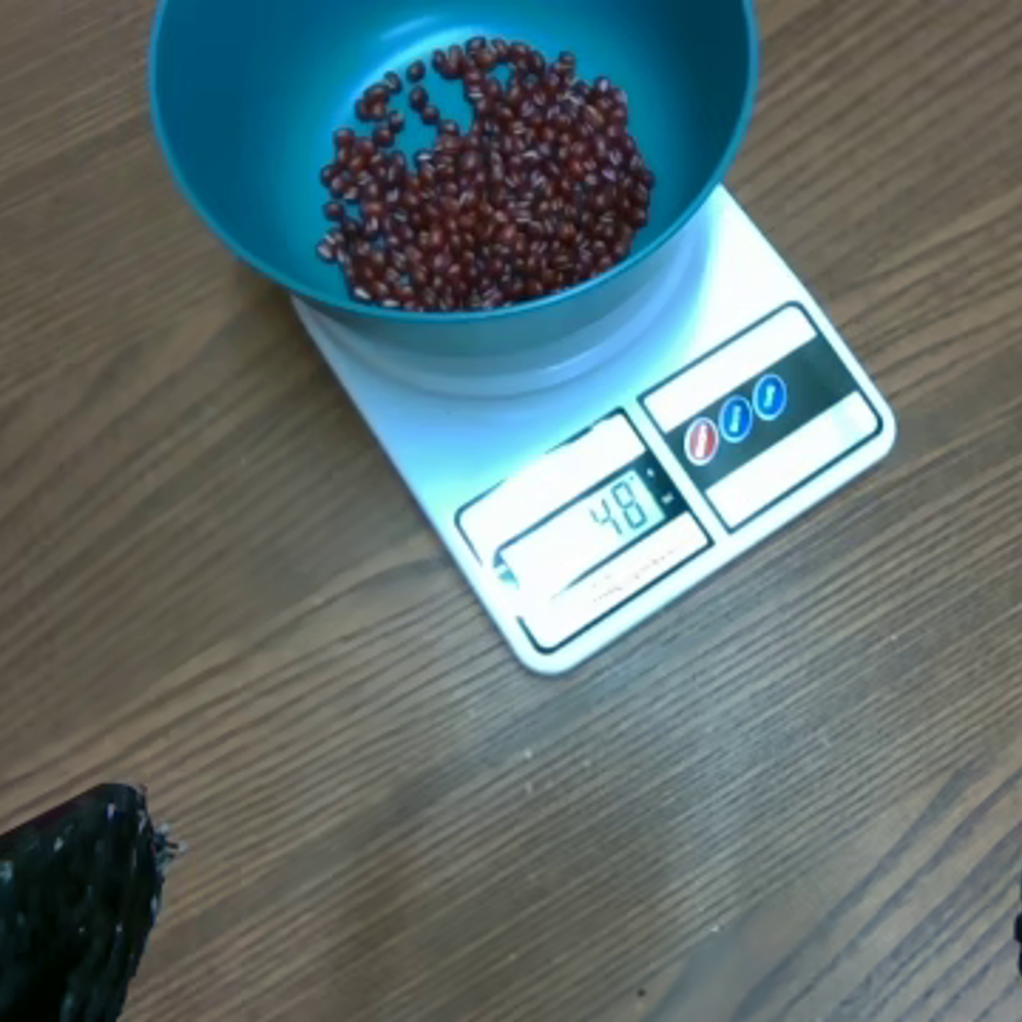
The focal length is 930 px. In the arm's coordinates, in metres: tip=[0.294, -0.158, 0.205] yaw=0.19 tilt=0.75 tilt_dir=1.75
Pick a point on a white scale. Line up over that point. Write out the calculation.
White scale: pixel (608, 464)
Going straight down, the gripper lands at: (596, 804)
Offset right in the picture ~ 0.003 m
Offset up in the picture ~ 0.109 m
Picture right, in the arm's axes = (cos(yaw), sin(yaw)) = (cos(0.19), sin(0.19)) = (0.982, 0.189)
Picture up, in the arm's axes = (-sin(yaw), cos(yaw)) = (-0.189, 0.982)
Move = offset right * picture right + offset up * picture up = 0.003 * (0.982, 0.189) + 0.109 * (-0.189, 0.982) = (-0.018, 0.108) m
Goal = tip + move = (0.294, -0.158) + (-0.018, 0.108) = (0.276, -0.050) m
Distance to move = sqrt((-0.018)**2 + 0.108**2) = 0.109 m
Lined up before moving (within 0.02 m)? 0.109 >= 0.02, so no
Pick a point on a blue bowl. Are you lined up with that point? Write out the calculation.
Blue bowl: pixel (268, 66)
Going straight down, the gripper lands at: (596, 804)
Offset right in the picture ~ -0.108 m
Offset up in the picture ~ 0.224 m
Picture right, in the arm's axes = (cos(yaw), sin(yaw)) = (cos(0.19), sin(0.19)) = (0.982, 0.189)
Picture up, in the arm's axes = (-sin(yaw), cos(yaw)) = (-0.189, 0.982)
Move = offset right * picture right + offset up * picture up = -0.108 * (0.982, 0.189) + 0.224 * (-0.189, 0.982) = (-0.148, 0.200) m
Goal = tip + move = (0.294, -0.158) + (-0.148, 0.200) = (0.146, 0.042) m
Distance to move = sqrt((-0.148)**2 + 0.200**2) = 0.249 m
Lined up (within 0.02 m)? 0.249 >= 0.02, so no
